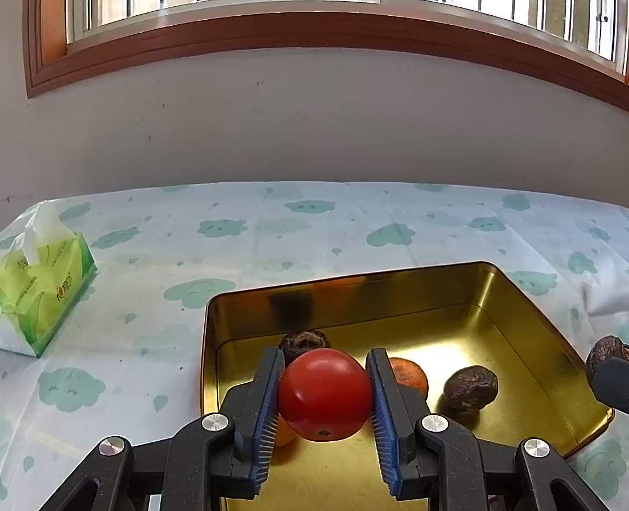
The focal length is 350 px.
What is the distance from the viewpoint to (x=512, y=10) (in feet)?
2.028

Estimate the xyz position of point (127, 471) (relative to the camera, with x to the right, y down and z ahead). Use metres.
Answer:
(-0.044, 0.049, 0.060)

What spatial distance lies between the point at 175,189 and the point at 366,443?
476mm

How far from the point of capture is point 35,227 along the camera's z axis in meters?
0.239

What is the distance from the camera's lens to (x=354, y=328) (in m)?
0.277

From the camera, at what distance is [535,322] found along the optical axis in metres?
0.219

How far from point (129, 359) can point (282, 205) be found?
0.297 metres

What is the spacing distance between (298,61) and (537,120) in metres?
0.499

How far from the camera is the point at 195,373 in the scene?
236mm

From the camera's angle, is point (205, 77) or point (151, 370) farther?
point (205, 77)

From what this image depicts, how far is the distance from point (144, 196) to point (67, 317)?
0.912ft

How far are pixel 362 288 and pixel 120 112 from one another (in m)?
0.627

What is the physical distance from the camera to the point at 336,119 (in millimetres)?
603

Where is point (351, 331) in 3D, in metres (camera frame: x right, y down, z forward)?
(0.030, 0.061, 0.274)

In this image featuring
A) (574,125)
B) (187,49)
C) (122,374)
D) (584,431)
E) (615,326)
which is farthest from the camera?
(574,125)

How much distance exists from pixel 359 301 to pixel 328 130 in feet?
1.438

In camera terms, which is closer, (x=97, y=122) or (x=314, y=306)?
(x=314, y=306)

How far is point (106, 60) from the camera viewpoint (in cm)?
51.6

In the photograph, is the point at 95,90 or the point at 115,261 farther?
the point at 95,90

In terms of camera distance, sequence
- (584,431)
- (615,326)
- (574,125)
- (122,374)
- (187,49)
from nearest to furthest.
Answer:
1. (584,431)
2. (122,374)
3. (615,326)
4. (187,49)
5. (574,125)

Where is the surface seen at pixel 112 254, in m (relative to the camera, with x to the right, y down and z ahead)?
(-0.246, -0.003, 0.371)

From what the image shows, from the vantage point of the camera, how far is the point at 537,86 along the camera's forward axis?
540 mm

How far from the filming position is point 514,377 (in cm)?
22.5
